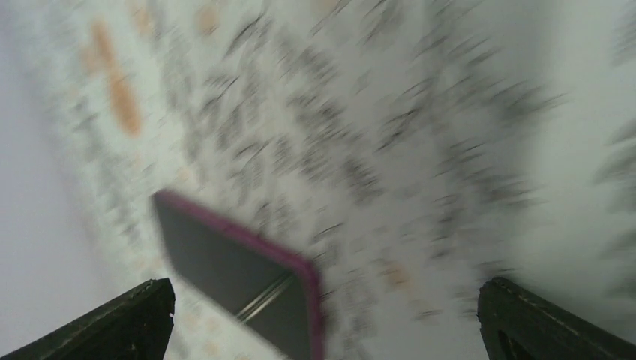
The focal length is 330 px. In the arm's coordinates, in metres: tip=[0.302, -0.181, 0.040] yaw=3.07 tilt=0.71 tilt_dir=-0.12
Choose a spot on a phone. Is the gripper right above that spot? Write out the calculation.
Phone: pixel (259, 279)
Spot straight below the gripper: (381, 249)
Offset right in the picture: about -0.072 m
Offset up in the picture: about -0.050 m
Picture right, in the arm's axes = (cos(yaw), sin(yaw)) = (cos(3.07), sin(3.07)) = (-0.997, 0.072)
Picture up, in the arm's axes = (-sin(yaw), cos(yaw)) = (-0.072, -0.997)
Move = offset right * picture right + offset up * picture up = -0.072 * (-0.997, 0.072) + (-0.050) * (-0.072, -0.997) = (0.075, 0.045) m
New position = tip + move = (0.302, -0.181) + (0.075, 0.045) = (0.377, -0.136) m
Distance to move = sqrt(0.075^2 + 0.045^2) = 0.087 m
Lined up (within 0.02 m)? 0.087 >= 0.02, so no
